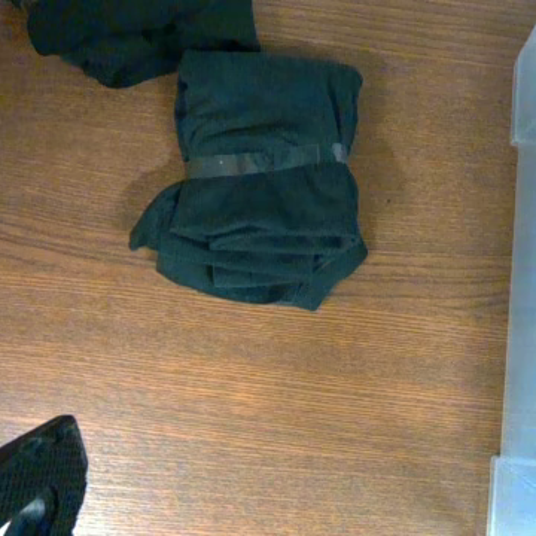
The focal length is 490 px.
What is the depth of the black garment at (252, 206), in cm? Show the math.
True size ≈ 15.0 cm
Edge pixels: (241, 299), (272, 57)
Size in the image = √((272 − 241)² + (299 − 57)²) = 244 px
Distance from the camera = focal length × true size ÷ size in the image = 490 × 15.0 ÷ 244 = 30.1 cm
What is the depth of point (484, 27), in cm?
33.9
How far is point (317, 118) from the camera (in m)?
0.289
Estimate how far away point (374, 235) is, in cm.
32.4
